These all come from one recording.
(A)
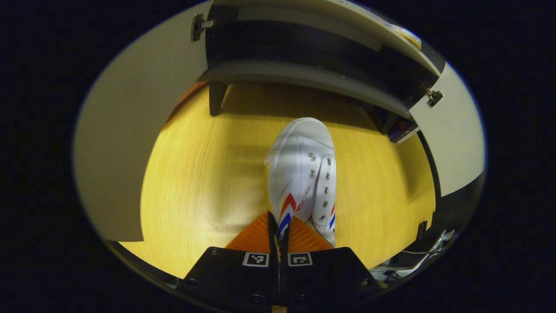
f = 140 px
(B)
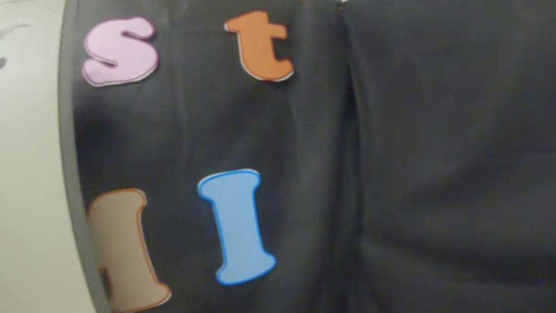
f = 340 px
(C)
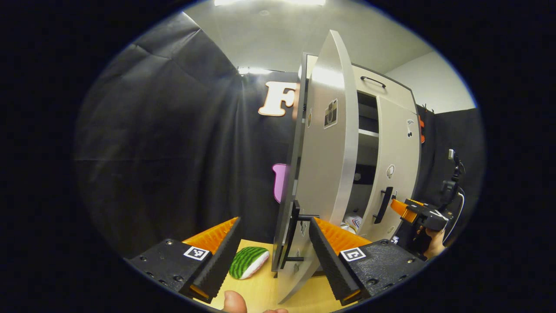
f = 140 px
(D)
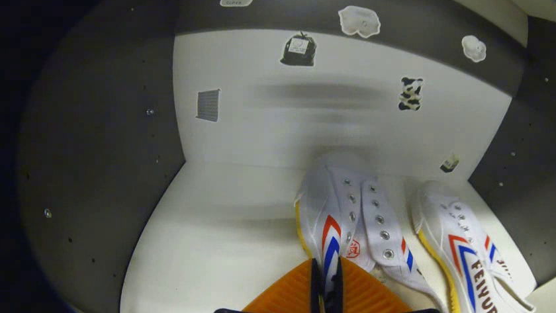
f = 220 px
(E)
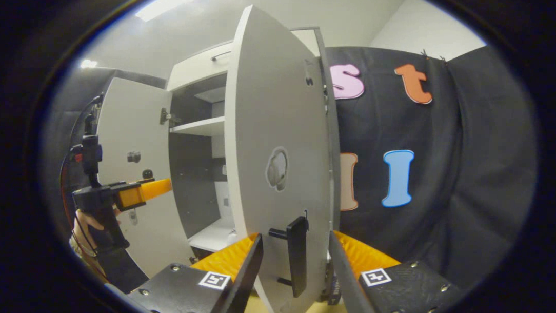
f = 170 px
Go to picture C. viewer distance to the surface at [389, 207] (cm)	33.1
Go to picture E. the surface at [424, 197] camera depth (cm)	53.0
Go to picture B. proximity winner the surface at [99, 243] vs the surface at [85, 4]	surface at [99, 243]
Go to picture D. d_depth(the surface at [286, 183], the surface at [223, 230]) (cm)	6.0
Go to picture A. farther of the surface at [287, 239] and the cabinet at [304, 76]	cabinet at [304, 76]
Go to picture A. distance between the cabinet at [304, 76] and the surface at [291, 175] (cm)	15.6
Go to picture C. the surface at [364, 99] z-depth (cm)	38.8
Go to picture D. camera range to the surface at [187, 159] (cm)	28.3
